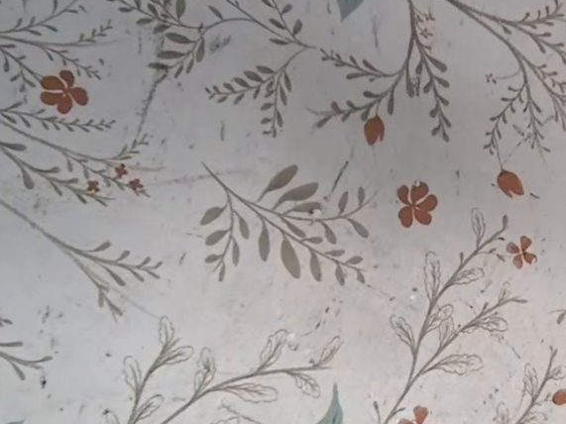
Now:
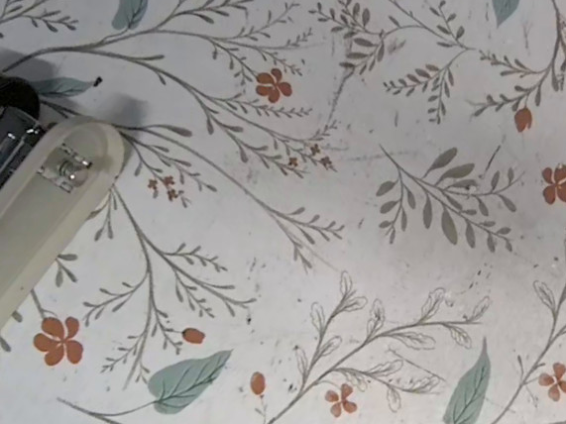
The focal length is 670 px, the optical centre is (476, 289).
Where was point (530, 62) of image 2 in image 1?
[381, 63]
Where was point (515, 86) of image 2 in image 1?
[364, 91]
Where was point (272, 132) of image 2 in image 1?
[64, 150]
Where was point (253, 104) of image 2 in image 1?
[37, 115]
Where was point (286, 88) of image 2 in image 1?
[81, 95]
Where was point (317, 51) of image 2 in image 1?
[119, 48]
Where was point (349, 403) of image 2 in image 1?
out of view
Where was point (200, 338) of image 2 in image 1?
out of view
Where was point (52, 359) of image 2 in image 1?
out of view
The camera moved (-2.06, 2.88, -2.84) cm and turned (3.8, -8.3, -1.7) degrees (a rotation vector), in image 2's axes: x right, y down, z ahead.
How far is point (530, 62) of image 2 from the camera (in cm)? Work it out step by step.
Same point in image 1: (381, 63)
Lens distortion: small, but non-square pixels can throw off triangulation
Depth ≈ 29.9 cm
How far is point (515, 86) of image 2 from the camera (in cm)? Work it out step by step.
Same point in image 1: (364, 91)
Lens distortion: small, but non-square pixels can throw off triangulation
Depth ≈ 29.6 cm
